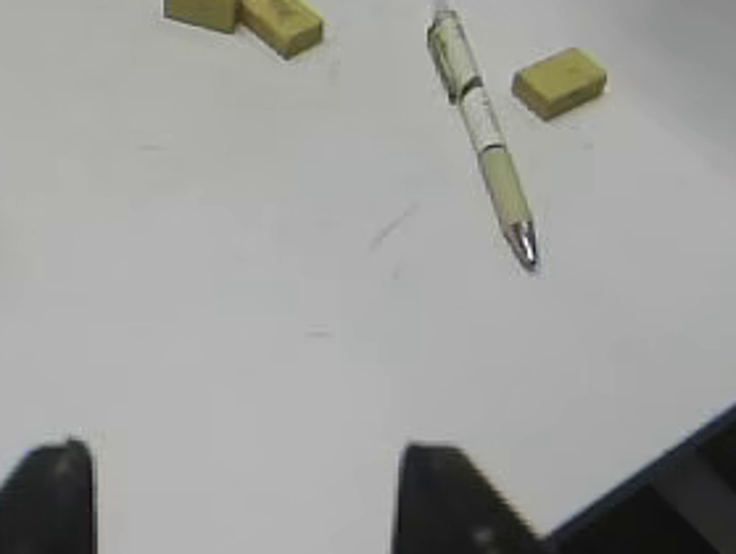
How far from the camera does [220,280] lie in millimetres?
453

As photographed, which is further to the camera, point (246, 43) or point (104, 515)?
point (246, 43)

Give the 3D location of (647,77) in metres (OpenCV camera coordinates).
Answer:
(0.115, -0.083, 0.551)

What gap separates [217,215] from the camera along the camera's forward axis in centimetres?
47.3

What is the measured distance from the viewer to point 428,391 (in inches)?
17.10

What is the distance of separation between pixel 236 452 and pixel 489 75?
21.2cm

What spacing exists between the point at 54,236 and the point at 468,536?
0.38m

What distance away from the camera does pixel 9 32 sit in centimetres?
52.5

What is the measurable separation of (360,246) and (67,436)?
5.08 inches

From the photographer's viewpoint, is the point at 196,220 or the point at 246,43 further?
the point at 246,43

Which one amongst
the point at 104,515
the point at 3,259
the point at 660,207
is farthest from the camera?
the point at 660,207

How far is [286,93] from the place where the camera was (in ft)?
1.70

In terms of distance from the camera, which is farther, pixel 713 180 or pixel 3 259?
pixel 713 180

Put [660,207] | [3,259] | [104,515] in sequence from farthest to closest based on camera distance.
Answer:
[660,207] > [3,259] > [104,515]

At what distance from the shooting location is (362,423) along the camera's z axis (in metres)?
0.42

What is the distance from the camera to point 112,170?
0.48 m

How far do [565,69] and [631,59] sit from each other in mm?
42

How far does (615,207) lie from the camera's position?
0.50 metres

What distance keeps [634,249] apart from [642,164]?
4.5 cm

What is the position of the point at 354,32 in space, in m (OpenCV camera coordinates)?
(-0.005, -0.104, 0.549)

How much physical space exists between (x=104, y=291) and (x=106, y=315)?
0.41 inches

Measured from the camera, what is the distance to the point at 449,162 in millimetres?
505

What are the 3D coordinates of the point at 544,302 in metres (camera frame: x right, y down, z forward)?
(0.061, 0.008, 0.465)
